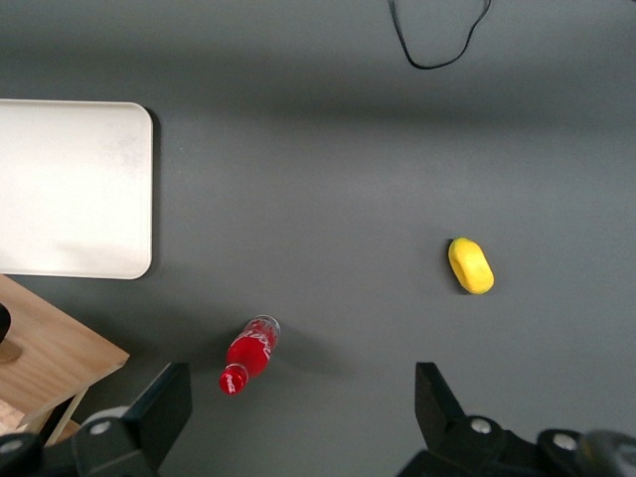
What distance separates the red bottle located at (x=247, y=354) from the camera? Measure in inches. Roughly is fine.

18

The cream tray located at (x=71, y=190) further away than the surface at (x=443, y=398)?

Yep.

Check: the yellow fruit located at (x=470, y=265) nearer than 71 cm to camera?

Yep.

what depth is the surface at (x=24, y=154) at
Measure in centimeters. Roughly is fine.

59

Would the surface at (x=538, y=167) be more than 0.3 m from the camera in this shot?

Yep.

